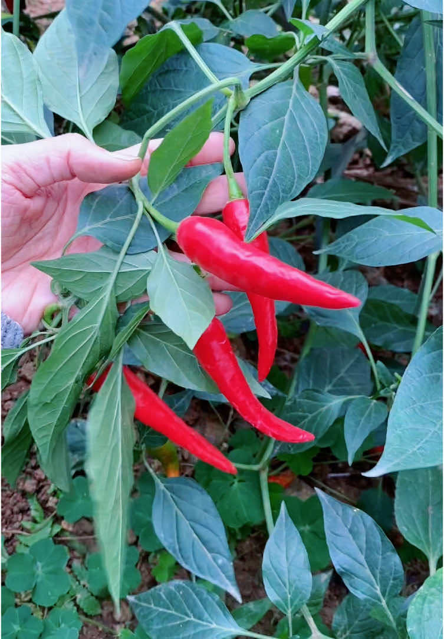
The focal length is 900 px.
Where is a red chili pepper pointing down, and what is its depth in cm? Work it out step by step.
Pixel: (255, 301)
Endpoints: (237, 200), (268, 372)
Size in pixels = √((268 − 237)² + (372 − 200)²) = 175 px
Physical size ≈ 9.3 cm
Depth = focal length × physical size ÷ size in pixels = 900 × 9.3 ÷ 175 = 47.8 cm
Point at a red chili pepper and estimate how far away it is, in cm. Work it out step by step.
Pixel: (253, 266)
Endpoints: (177, 230), (358, 305)
Size in pixels = √((358 − 177)² + (305 − 230)²) = 196 px
Physical size ≈ 9.5 cm
Depth = focal length × physical size ÷ size in pixels = 900 × 9.5 ÷ 196 = 43.6 cm
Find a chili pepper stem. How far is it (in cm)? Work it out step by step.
Pixel: (226, 152)
Endpoints: (231, 96), (232, 199)
Size in pixels = √((232 − 231)² + (199 − 96)²) = 103 px
Physical size ≈ 5.1 cm
Depth = focal length × physical size ÷ size in pixels = 900 × 5.1 ÷ 103 = 44.6 cm
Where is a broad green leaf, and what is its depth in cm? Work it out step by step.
Pixel: (110, 471)
Endpoints: (116, 605), (120, 356)
Size in pixels = √((120 − 116)² + (605 − 356)²) = 249 px
Physical size ≈ 12.4 cm
Depth = focal length × physical size ÷ size in pixels = 900 × 12.4 ÷ 249 = 44.8 cm
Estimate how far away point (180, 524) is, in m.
0.57
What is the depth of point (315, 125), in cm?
44.5
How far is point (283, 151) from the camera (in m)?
0.43
